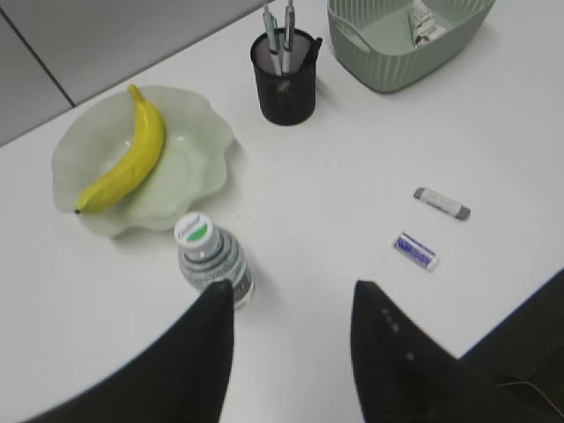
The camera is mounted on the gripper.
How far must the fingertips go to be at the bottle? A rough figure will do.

242mm.

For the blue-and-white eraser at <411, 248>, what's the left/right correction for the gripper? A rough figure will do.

141mm right.

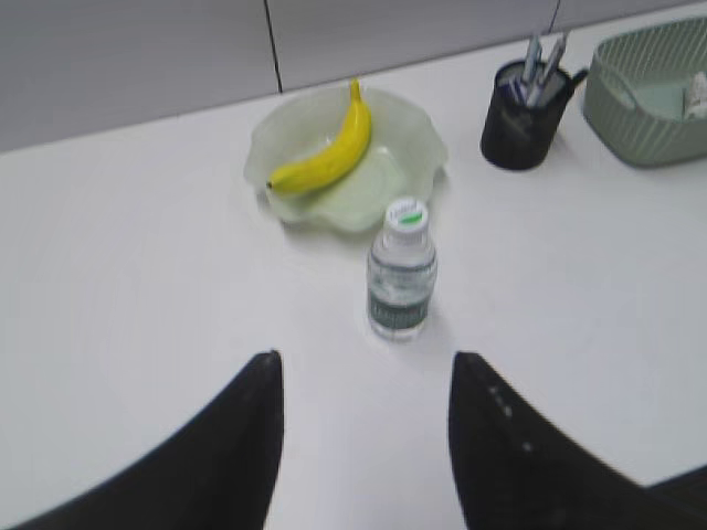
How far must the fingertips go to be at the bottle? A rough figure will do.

288mm.

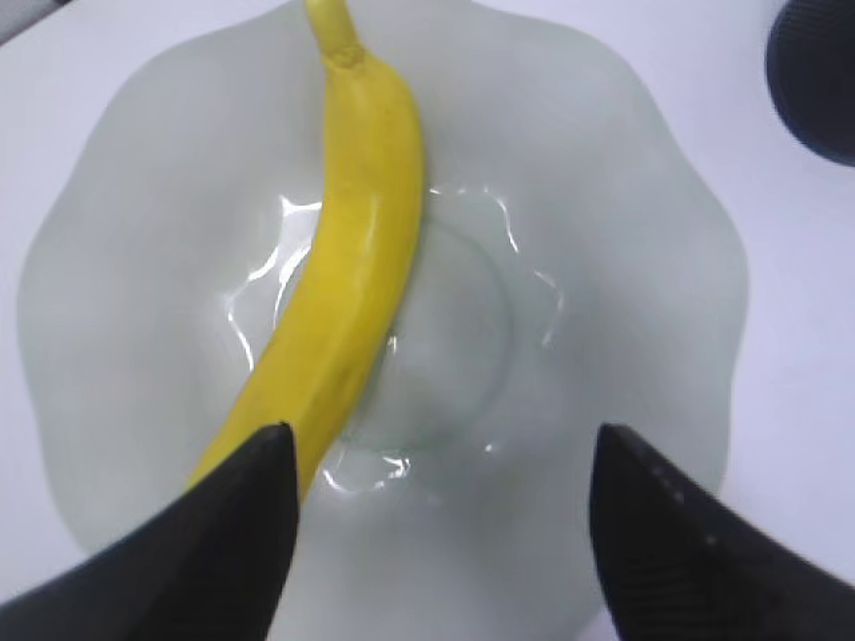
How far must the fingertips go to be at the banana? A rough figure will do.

90mm.

